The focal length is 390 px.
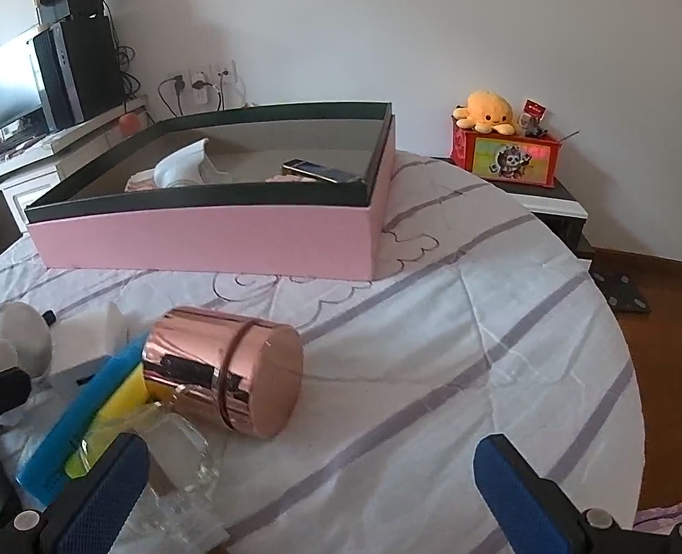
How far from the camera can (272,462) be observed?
132mm

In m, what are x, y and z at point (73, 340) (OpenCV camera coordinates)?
(-0.139, 0.029, 0.166)

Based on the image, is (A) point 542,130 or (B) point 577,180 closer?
(A) point 542,130

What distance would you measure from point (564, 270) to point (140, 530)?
26.9 centimetres

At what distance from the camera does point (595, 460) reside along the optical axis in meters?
0.120

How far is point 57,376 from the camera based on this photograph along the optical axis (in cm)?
14.7

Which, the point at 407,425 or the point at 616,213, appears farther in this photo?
the point at 616,213

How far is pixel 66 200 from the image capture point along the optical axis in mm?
283

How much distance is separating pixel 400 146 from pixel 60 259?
1227 millimetres

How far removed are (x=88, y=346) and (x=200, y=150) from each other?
0.590ft

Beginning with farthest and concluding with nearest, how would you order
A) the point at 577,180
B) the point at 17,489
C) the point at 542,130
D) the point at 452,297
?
1. the point at 577,180
2. the point at 542,130
3. the point at 452,297
4. the point at 17,489

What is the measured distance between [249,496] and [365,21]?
132.0cm

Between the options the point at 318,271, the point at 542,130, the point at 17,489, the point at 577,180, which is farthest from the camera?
the point at 577,180

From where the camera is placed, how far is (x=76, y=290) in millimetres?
236

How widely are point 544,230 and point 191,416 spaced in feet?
0.883

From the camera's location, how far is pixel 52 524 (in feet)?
0.160

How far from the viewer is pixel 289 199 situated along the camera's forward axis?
0.203 metres

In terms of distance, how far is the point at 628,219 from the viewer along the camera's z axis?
4.374 feet

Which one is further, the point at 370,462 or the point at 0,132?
the point at 0,132

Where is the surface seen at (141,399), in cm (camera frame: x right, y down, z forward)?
(-8.2, 4.9, 13.9)

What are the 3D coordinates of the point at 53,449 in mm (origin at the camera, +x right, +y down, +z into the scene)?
(-116, 66, 114)

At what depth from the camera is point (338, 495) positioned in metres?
0.120

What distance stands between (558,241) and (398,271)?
135 mm
